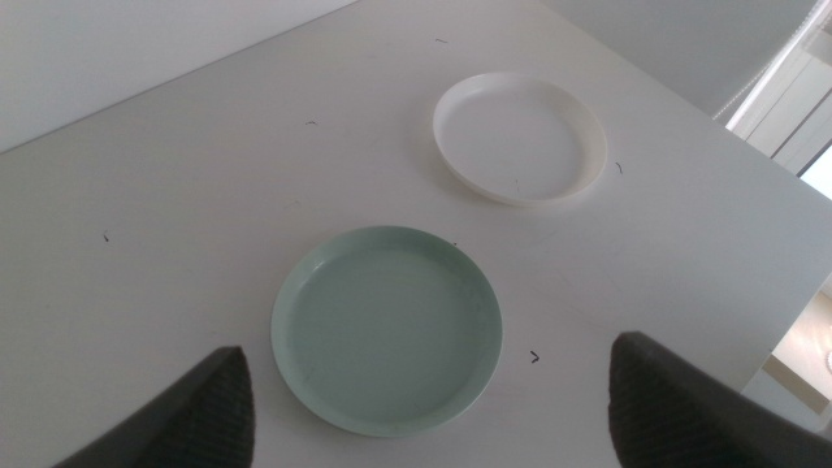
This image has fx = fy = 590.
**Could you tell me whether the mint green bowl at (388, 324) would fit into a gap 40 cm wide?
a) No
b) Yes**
b) Yes

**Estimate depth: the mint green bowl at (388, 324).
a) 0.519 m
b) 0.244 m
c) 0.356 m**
a) 0.519 m

